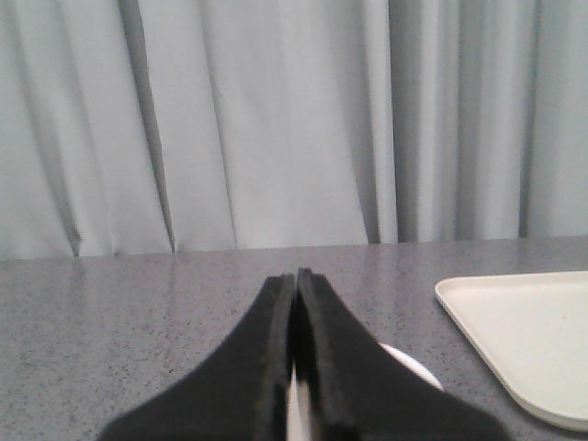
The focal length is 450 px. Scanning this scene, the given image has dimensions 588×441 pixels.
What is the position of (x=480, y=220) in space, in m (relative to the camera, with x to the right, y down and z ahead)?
(0.272, 0.031, 0.664)

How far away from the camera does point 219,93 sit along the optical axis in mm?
615

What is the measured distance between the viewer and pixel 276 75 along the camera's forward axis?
607 millimetres

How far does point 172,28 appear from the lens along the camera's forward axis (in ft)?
1.883

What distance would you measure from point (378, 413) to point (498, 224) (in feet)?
2.154

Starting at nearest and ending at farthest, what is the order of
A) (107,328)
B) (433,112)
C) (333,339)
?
(333,339)
(107,328)
(433,112)

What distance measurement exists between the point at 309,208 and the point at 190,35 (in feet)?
0.908

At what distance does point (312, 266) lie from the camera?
555 mm

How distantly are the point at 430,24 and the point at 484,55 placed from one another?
91mm

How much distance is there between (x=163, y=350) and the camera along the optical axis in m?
0.374

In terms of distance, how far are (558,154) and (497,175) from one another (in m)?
0.098

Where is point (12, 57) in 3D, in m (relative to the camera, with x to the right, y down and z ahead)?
(-0.371, -0.187, 0.596)

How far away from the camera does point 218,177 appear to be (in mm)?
621

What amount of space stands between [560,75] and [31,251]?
78.9 cm

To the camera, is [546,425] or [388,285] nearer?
[546,425]

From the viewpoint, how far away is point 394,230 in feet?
2.152

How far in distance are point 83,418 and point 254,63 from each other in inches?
18.02

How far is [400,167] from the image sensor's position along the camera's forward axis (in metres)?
0.658

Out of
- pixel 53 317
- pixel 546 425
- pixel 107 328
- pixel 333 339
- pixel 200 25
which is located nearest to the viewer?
pixel 333 339

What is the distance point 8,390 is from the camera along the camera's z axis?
0.326m

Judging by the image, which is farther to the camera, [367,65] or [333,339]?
[367,65]

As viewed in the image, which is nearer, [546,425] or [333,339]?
[333,339]

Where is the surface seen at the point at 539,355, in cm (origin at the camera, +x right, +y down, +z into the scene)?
(18.1, 11.5, 33.6)
